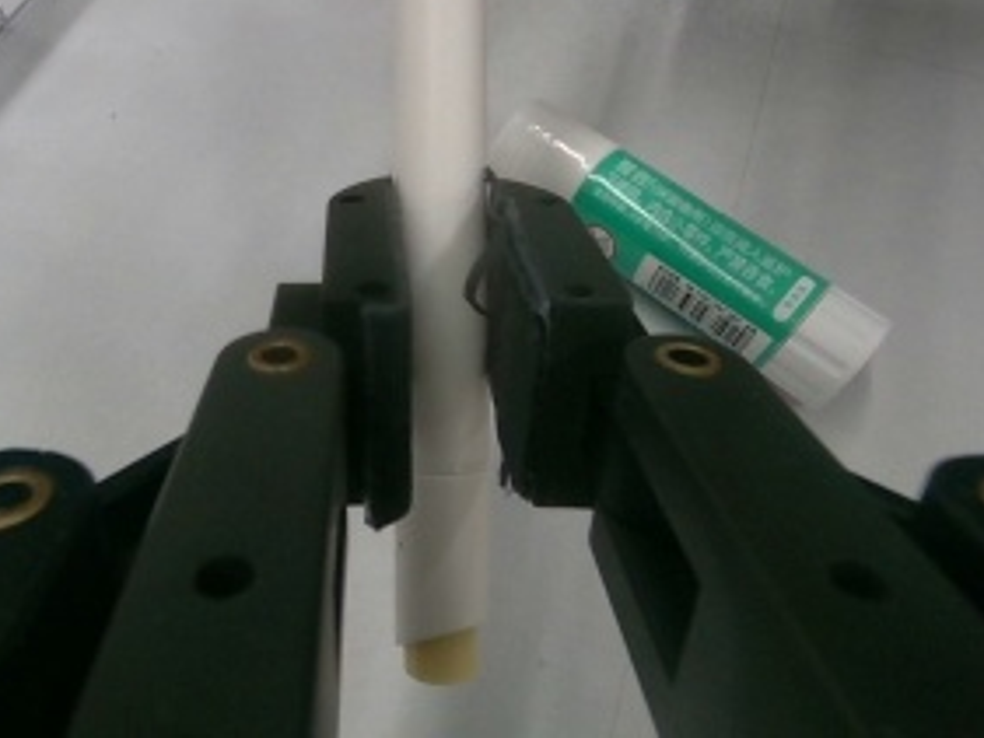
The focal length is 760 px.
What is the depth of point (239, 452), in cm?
6.0
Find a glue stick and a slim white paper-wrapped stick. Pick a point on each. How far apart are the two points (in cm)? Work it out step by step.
Glue stick: at (740, 292), depth: about 16.5 cm
Slim white paper-wrapped stick: at (453, 571), depth: about 9.5 cm
Gap across the image: about 7.8 cm
Depth gap = 16.5 - 9.5 = 7.0 cm
Distance = sqrt(gap across the image^2 + depth gap^2) = sqrt(7.8^2 + 7.0^2) = 10.5 cm
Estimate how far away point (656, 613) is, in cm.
6.9
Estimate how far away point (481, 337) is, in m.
0.092
